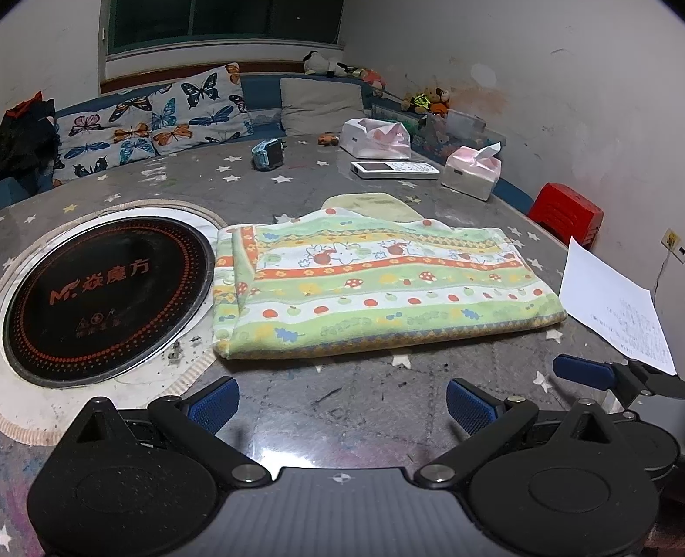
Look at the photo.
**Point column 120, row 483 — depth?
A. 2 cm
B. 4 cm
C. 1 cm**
B. 4 cm

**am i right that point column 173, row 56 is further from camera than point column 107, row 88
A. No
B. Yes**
B. Yes

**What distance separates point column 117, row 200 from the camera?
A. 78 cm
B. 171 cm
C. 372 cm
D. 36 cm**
D. 36 cm

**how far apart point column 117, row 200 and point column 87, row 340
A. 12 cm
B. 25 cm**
B. 25 cm

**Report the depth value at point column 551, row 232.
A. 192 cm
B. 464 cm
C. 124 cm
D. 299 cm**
C. 124 cm

